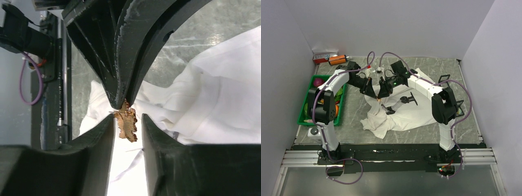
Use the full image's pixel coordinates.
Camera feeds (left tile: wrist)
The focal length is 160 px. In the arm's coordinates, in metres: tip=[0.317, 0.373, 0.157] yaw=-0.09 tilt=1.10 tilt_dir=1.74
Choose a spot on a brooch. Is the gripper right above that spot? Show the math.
Brooch: at (127, 121)
Going straight down, the gripper lands at: (127, 117)
Offset right in the picture ≈ 0.002 m
Offset up in the picture ≈ -0.005 m
Picture right, in the arm's axes = (cos(yaw), sin(yaw)) = (cos(-0.09), sin(-0.09)) = (0.996, -0.090)
Picture up, in the arm's axes = (-sin(yaw), cos(yaw)) = (0.090, 0.996)
Move = offset right * picture right + offset up * picture up = 0.002 * (0.996, -0.090) + (-0.005) * (0.090, 0.996) = (0.002, -0.005) m
New position = tip + move = (0.317, 0.373) + (0.002, -0.005) = (0.319, 0.368) m
Length of the move = sqrt(0.002^2 + (-0.005)^2) = 0.005 m
Lined up (within 0.02 m)? 0.005 < 0.02, so yes
